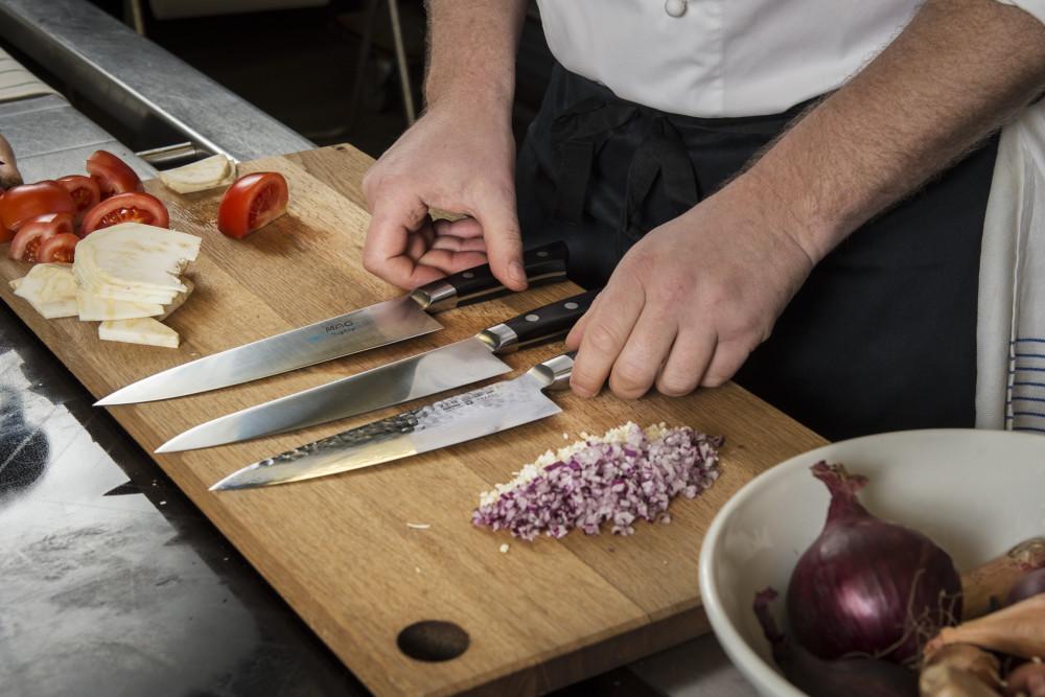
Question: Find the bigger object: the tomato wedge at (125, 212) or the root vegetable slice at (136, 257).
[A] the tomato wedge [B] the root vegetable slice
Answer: B

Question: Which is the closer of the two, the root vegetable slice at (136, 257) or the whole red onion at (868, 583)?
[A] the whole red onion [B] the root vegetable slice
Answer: A

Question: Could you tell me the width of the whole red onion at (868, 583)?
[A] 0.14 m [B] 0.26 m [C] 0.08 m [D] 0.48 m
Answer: C

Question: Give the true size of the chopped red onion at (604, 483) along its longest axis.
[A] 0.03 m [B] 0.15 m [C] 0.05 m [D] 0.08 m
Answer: B

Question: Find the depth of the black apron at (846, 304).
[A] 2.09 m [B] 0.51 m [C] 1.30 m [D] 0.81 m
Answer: C

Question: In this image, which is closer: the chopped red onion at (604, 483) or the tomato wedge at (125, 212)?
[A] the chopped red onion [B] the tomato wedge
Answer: A

